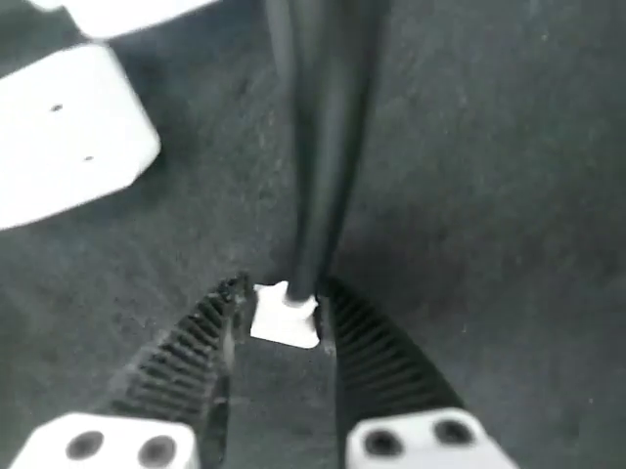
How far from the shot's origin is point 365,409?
8.3cm

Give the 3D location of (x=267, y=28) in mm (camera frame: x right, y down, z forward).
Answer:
(-9, -47, 105)

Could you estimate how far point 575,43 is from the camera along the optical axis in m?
0.106

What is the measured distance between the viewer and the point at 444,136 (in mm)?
116

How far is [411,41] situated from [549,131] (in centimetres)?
4.3

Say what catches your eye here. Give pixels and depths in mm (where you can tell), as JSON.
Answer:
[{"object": "small white plug", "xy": [286, 317], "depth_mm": 123}, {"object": "black cord", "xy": [318, 147]}, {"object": "white block", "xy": [68, 137], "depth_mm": 105}]

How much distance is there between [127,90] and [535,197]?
0.366 feet

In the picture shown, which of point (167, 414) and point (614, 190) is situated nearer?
point (167, 414)

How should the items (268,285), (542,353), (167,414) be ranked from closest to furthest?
(167,414) → (268,285) → (542,353)

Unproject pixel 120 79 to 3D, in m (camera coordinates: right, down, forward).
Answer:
(-0.046, -0.036, 0.109)

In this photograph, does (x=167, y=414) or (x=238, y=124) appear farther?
(x=238, y=124)

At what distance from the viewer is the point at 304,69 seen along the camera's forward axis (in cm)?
10.8

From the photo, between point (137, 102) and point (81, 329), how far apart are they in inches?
3.25

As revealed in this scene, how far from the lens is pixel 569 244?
0.428ft

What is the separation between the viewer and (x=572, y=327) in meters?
0.145

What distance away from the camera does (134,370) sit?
0.090 meters

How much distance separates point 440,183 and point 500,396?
0.288ft

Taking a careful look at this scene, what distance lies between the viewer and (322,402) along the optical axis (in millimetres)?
162
